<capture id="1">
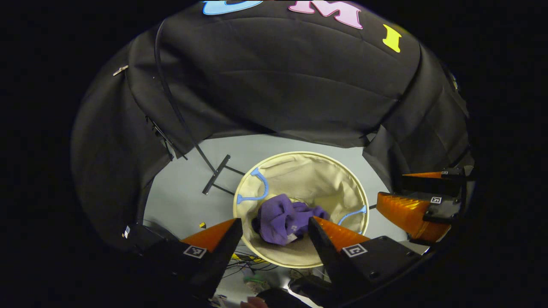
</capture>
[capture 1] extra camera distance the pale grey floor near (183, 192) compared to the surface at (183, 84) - 350 mm.
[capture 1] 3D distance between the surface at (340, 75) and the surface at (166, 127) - 1072 mm.
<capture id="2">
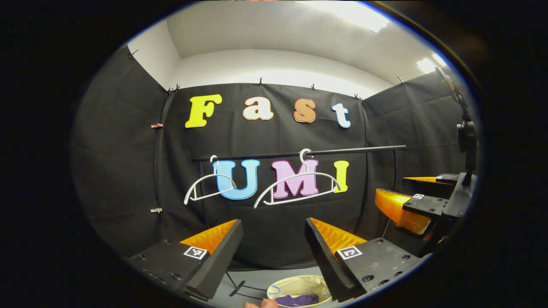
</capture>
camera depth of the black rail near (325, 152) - 456 mm.
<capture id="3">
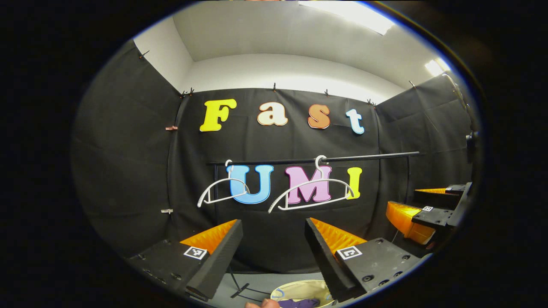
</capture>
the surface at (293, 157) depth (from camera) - 984 mm.
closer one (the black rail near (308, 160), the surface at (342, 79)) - The black rail near (308, 160).
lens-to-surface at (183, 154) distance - 899 mm.
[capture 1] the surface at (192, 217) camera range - 741 mm.
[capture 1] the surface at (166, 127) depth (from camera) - 687 mm.
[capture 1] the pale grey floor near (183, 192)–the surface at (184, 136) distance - 463 mm.
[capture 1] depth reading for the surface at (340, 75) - 484 mm.
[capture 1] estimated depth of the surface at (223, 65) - 432 mm.
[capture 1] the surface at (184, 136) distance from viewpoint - 808 mm.
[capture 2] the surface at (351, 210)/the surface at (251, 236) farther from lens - The surface at (351, 210).
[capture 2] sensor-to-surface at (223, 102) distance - 955 mm.
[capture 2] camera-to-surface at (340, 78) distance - 1406 mm.
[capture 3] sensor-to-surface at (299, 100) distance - 1080 mm.
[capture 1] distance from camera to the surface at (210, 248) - 77 mm.
